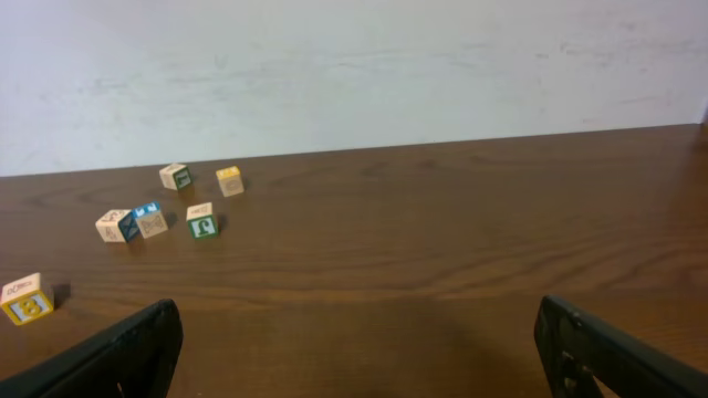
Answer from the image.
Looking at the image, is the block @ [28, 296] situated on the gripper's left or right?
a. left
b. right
a
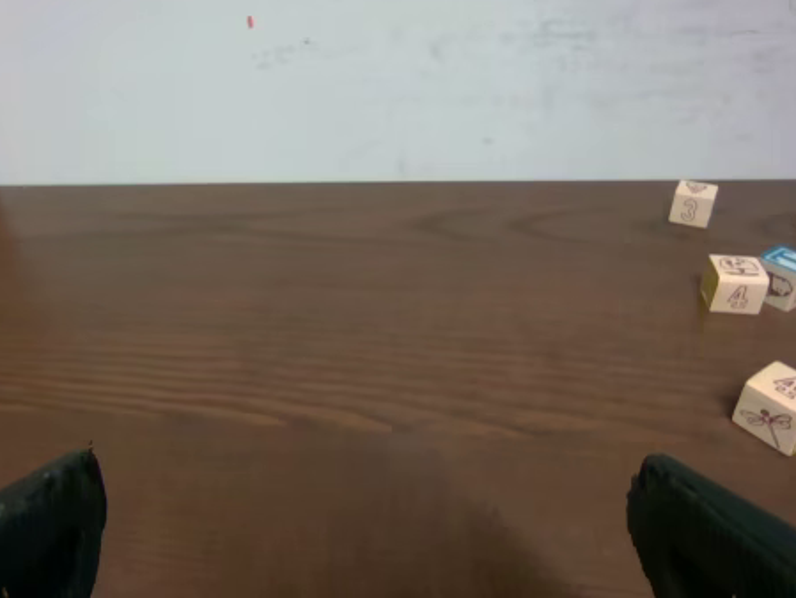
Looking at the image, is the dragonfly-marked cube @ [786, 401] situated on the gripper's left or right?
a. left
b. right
b
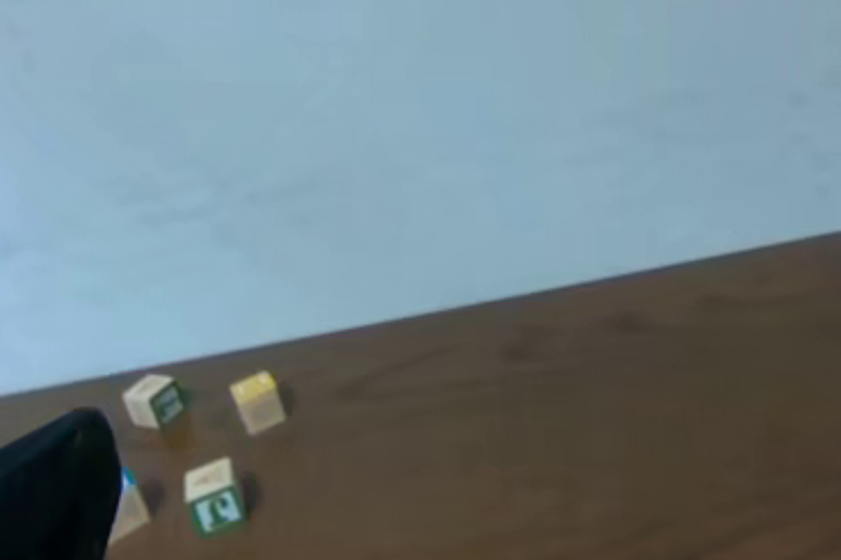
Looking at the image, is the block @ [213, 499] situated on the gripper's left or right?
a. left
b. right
a
